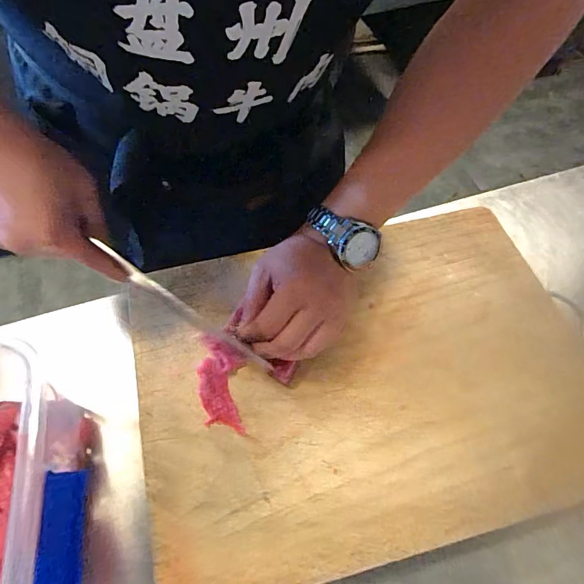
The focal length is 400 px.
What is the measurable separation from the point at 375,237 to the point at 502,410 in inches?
7.37

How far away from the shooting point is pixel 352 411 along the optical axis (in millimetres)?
367

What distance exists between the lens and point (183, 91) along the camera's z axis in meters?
0.25

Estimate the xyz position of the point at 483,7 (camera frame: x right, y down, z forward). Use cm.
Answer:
(12.3, -18.5, 26.3)

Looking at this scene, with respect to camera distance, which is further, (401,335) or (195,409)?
(401,335)

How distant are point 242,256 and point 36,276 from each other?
1.16 meters

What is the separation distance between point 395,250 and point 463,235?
78mm

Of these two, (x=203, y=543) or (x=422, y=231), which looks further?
(x=422, y=231)

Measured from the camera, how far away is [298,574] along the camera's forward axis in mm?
305

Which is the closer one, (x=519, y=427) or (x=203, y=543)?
(x=203, y=543)

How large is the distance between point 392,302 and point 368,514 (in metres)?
0.19

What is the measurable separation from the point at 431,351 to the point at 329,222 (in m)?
0.16

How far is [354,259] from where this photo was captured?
1.191 feet

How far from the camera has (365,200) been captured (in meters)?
0.35

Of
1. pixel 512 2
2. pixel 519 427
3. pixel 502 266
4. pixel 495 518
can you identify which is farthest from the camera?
pixel 502 266

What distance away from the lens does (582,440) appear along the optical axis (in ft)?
1.22

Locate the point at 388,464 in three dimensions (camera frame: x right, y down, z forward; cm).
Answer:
(7.7, 14.0, 34.7)

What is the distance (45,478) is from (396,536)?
25.2 cm

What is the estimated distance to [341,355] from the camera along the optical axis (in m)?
0.39

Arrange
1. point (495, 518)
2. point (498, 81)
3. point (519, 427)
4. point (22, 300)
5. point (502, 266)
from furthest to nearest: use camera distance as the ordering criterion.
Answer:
point (22, 300), point (502, 266), point (519, 427), point (495, 518), point (498, 81)

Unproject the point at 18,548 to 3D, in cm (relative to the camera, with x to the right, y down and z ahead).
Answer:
(-15.2, 14.1, 22.1)

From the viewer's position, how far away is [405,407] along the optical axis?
374 mm

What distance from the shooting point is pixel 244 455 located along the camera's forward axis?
0.34 m
